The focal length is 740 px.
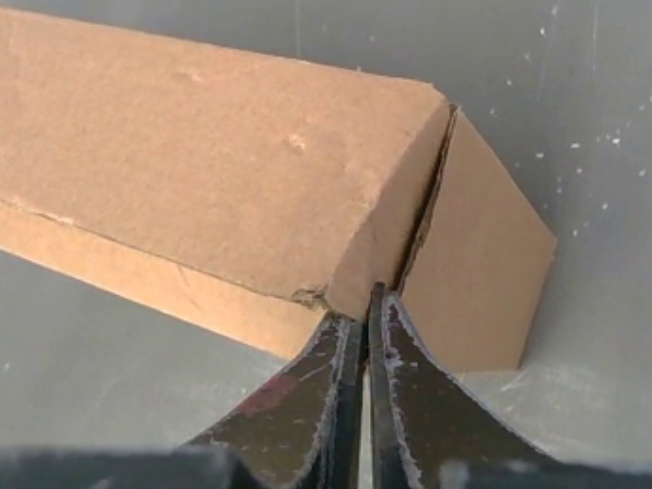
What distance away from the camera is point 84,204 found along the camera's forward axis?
185 mm

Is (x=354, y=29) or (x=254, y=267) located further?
(x=354, y=29)

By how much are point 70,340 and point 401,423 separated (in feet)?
1.21

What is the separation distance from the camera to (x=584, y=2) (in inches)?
12.71

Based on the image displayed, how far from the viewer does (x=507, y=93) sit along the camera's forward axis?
0.33 meters

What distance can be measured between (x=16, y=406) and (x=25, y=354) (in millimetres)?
29

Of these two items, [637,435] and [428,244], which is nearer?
[428,244]

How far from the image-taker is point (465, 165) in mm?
195

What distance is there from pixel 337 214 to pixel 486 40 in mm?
212

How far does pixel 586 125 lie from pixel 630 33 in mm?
46

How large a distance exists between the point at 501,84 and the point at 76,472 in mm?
326

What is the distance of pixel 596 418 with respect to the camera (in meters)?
0.30

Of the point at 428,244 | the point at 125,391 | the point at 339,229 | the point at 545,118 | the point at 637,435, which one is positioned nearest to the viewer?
the point at 339,229

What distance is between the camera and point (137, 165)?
0.611 feet

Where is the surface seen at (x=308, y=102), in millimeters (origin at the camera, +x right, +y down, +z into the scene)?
(-4, -35, 183)

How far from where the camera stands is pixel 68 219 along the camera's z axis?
0.18 metres

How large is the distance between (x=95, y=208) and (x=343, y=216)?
63mm

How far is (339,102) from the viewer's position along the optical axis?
180mm

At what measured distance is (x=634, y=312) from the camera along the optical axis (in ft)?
0.98

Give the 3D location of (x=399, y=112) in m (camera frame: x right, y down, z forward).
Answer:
(0.018, -0.031, 0.174)

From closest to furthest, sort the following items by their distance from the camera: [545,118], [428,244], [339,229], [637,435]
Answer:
[339,229] < [428,244] < [637,435] < [545,118]

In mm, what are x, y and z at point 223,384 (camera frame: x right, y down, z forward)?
(-50, 69, 377)

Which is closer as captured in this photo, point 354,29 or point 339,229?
point 339,229
